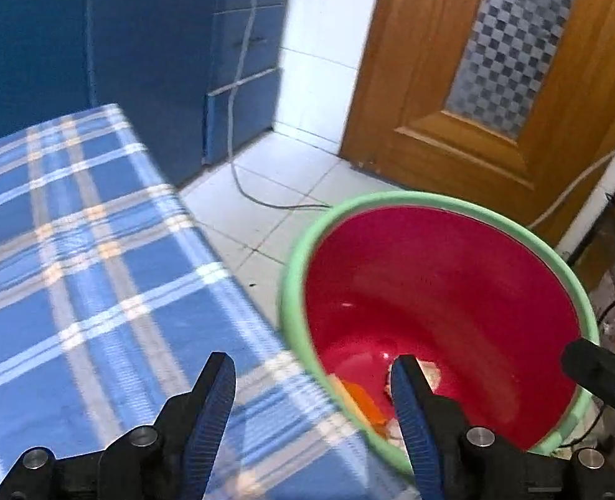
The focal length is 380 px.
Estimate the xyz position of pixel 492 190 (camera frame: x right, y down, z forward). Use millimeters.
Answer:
(609, -199, 1154)

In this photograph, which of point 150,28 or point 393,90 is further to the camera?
point 393,90

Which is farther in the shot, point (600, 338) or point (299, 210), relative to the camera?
point (299, 210)

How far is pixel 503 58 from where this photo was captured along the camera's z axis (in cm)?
90.7

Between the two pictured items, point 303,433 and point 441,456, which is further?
point 303,433

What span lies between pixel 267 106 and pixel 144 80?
62.5 cm

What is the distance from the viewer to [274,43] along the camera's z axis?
115.6cm

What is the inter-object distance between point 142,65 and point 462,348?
0.823 metres

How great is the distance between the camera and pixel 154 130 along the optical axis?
87.6 centimetres

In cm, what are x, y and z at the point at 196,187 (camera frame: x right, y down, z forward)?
(-34.5, -19.6, 114.9)

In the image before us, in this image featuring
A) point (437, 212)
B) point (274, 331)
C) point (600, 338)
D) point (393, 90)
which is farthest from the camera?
point (393, 90)

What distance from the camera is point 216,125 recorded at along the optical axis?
1105 millimetres

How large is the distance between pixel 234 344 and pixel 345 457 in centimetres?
7.5

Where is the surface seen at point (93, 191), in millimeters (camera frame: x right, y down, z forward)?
(-154, -43, 245)

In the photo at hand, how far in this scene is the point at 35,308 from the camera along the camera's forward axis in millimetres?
172

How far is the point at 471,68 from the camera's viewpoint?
37.93 inches

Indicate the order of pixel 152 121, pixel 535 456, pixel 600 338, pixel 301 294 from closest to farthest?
1. pixel 535 456
2. pixel 301 294
3. pixel 600 338
4. pixel 152 121

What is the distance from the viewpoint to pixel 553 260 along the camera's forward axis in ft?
0.933

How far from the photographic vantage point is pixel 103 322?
175mm

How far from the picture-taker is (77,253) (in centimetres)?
20.4

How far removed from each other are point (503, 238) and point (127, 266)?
311 mm

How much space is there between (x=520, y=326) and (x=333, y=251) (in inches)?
7.89

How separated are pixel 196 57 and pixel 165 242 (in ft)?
2.763
